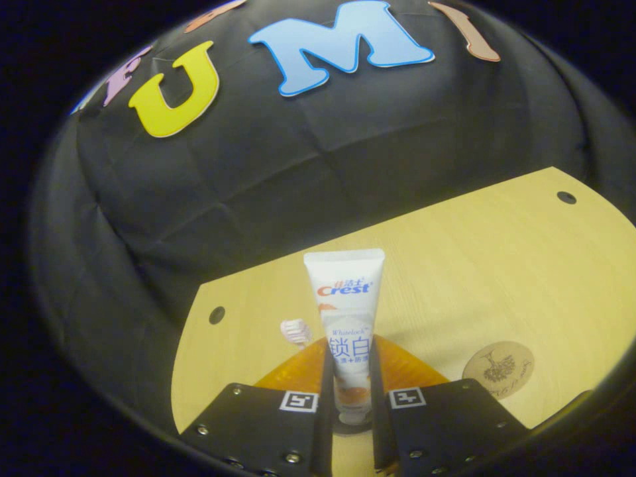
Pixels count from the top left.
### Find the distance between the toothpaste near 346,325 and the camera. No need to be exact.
Approximately 11 cm.

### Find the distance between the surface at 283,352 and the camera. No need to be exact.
Approximately 28 cm.

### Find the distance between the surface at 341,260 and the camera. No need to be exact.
Approximately 11 cm.

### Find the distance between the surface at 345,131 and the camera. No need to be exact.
Approximately 38 cm.

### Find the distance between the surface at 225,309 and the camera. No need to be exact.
Approximately 43 cm.

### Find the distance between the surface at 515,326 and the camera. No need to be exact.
Approximately 15 cm.

